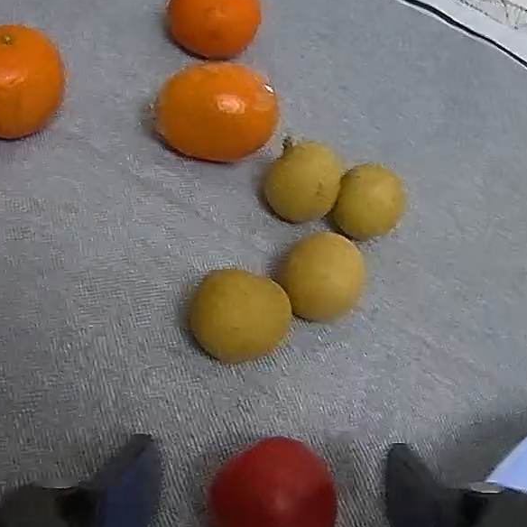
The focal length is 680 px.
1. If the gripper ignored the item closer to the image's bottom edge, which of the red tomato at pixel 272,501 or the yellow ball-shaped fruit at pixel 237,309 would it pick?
the yellow ball-shaped fruit
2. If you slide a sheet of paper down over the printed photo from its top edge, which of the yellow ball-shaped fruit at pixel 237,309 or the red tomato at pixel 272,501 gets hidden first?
the yellow ball-shaped fruit
